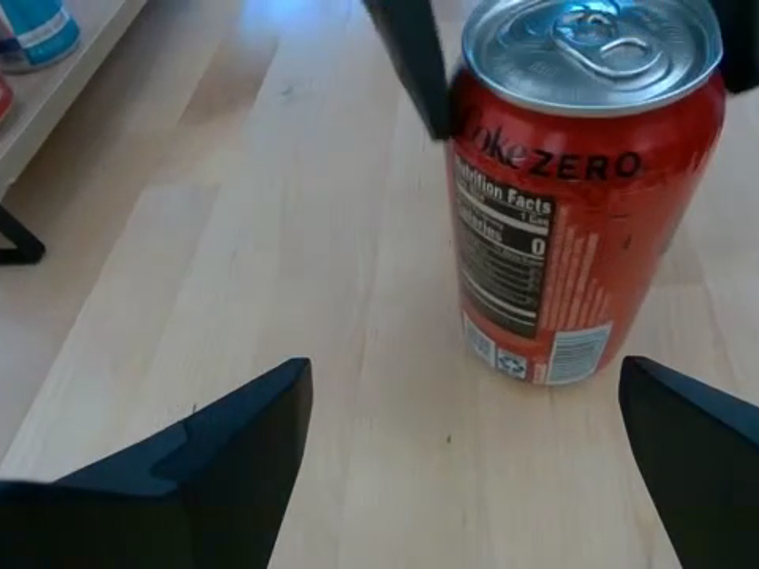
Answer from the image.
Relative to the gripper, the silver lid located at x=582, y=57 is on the right.
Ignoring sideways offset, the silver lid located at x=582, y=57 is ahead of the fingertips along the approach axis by 0.022 m.
